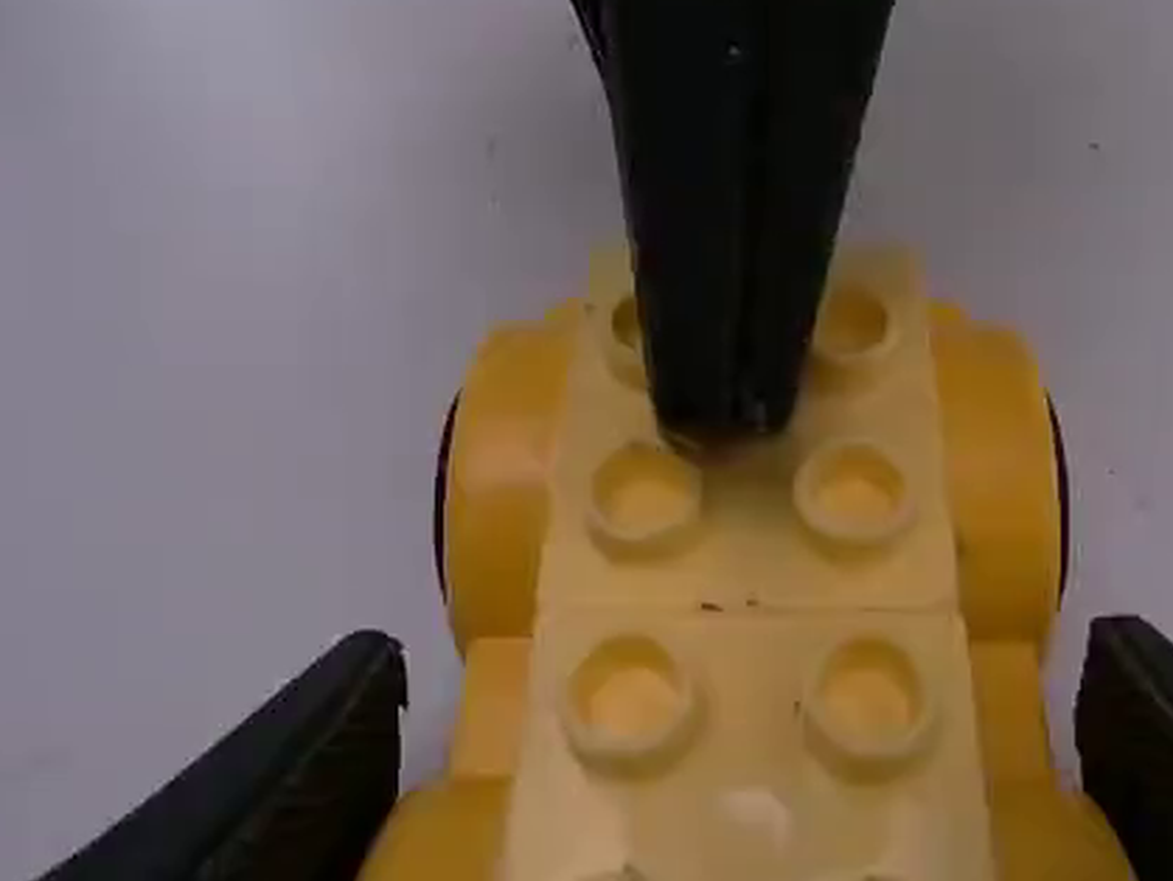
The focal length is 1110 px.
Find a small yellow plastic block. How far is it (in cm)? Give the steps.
Location: (742, 781)
Edges: (517, 778), (980, 778)
Size in pixels = 980 − 517 = 463 px
Actual size ≈ 3.1 cm
Depth = focal length × actual size / size in pixels = 1110 × 3.1 / 463 = 7.4 cm
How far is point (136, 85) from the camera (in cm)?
19.1
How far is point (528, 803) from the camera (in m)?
0.073
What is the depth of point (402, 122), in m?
0.183
